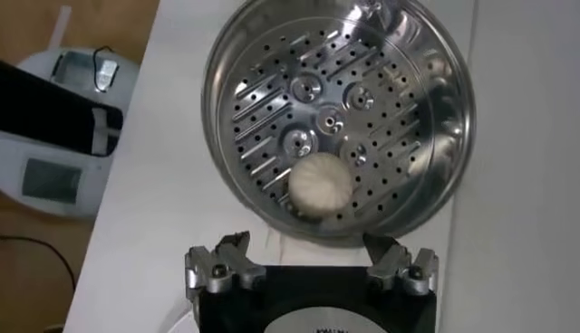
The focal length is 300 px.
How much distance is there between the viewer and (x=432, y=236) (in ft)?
1.74

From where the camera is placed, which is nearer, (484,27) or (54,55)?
(484,27)

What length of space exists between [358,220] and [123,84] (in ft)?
3.43

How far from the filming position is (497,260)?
53.3 cm

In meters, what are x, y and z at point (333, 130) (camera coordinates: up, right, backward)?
(0.048, 0.052, -0.383)

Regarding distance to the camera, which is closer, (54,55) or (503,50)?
(503,50)

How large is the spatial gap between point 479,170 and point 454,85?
284 millimetres

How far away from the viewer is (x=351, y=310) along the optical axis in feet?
0.42

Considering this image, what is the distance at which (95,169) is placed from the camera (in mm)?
1012

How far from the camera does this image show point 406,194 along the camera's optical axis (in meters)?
0.38

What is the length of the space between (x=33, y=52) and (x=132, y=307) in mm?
1322

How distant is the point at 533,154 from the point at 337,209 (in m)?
0.49

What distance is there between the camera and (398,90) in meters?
0.40

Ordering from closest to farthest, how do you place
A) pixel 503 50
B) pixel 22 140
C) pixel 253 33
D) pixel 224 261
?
pixel 224 261 → pixel 253 33 → pixel 503 50 → pixel 22 140

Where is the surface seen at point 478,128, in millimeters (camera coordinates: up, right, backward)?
(74, 354, -565)

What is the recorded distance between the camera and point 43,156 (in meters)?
0.94

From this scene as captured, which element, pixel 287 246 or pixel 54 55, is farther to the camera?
pixel 54 55

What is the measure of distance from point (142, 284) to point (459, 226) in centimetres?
55.2

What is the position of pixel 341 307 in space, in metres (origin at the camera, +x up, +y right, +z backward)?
(-0.061, 0.021, -0.130)

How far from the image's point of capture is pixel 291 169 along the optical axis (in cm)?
35.1

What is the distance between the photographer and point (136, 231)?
47.9cm

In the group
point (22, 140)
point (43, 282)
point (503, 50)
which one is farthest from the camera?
point (43, 282)

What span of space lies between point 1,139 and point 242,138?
102.4 centimetres
